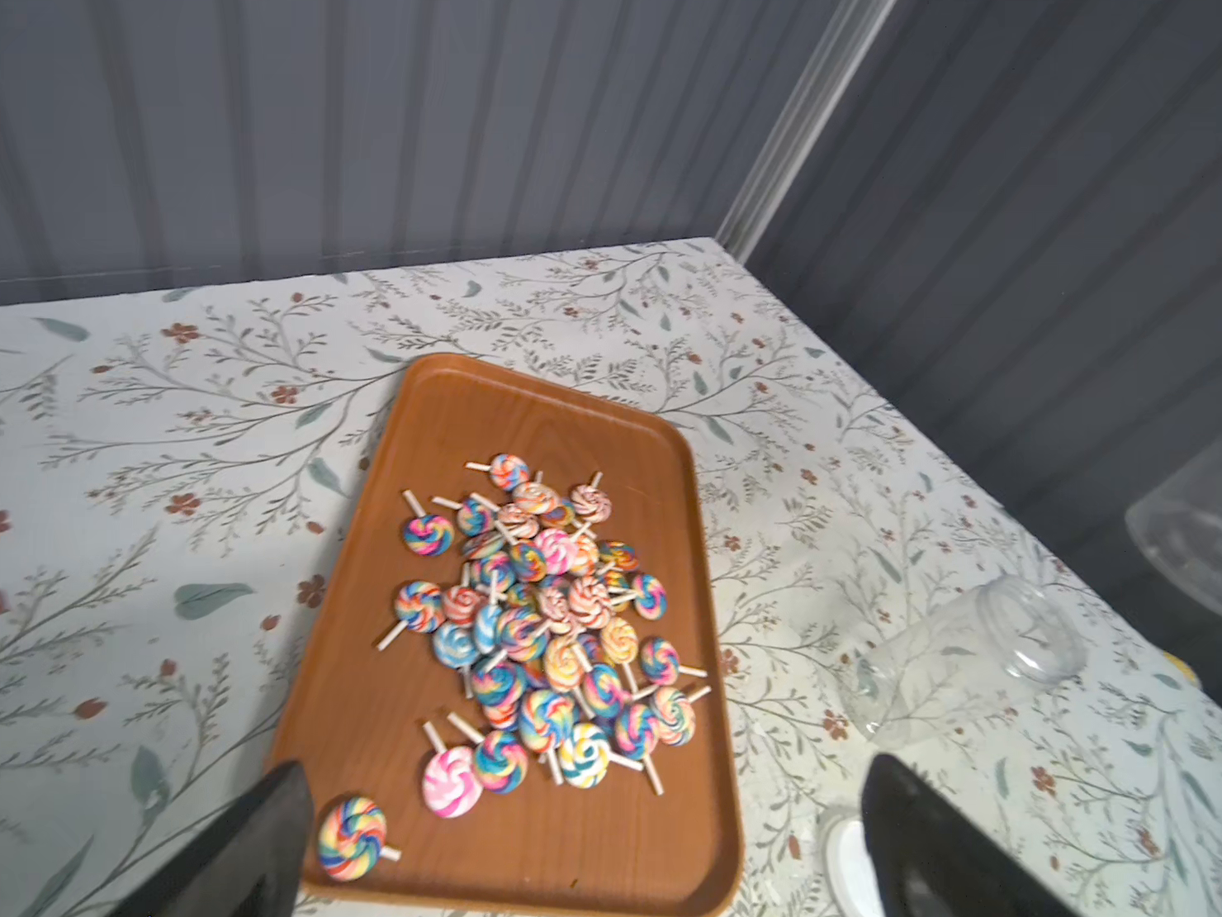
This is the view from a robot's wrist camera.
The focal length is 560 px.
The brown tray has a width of 0.23 m.
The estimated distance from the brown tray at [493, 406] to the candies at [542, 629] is 0.17 m.
